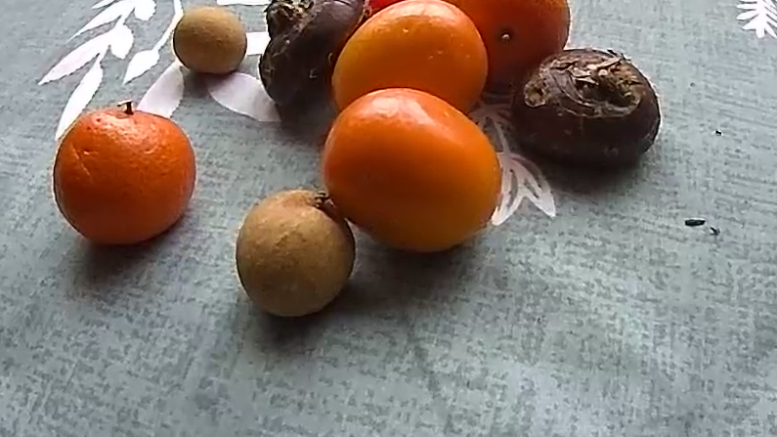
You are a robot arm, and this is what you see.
Query: Tell me if the big orange at <411, 170> is wider than 3 cm. Yes or no?
Result: yes
Query: the depth at the tangerine at <124, 174>?
Result: approximately 13.1 cm
Query: What's the grasp width for the small kiwi-coloured fruit at <292, 245>?
Result: approximately 2.6 cm
Query: Estimate depth: the big orange at <411, 170>.
Result: approximately 12.3 cm
Query: Estimate the true distance between the small kiwi-coloured fruit at <292, 245> and the big orange at <411, 170>.
Result: approximately 2.9 cm
